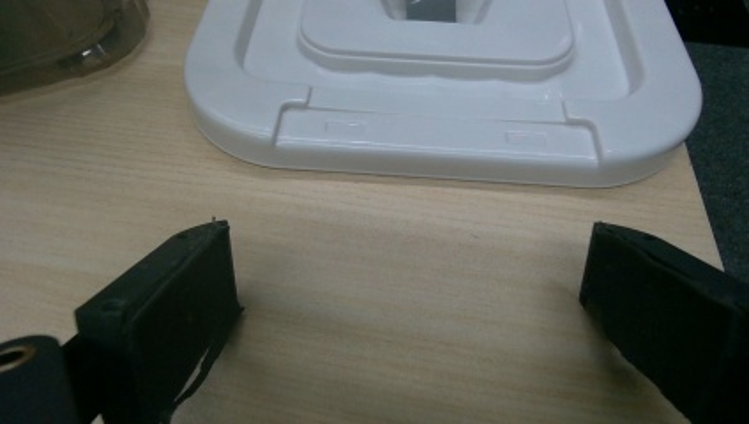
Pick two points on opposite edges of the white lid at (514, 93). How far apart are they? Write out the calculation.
Real size ≈ 15.4 cm
Endpoints: (188, 93), (700, 93)
Apparent size = 700 − 188 = 512 px
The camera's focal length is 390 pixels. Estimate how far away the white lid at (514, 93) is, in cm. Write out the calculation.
Depth = focal length × real size / apparent size = 390 × 15.4 / 512 = 11.7 cm
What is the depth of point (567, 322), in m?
0.09
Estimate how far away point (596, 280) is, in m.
0.08
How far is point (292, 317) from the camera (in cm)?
9.5
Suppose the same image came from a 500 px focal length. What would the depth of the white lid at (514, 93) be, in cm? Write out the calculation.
Depth = focal length × real size / apparent size = 500 × 15.4 / 512 = 15.0 cm
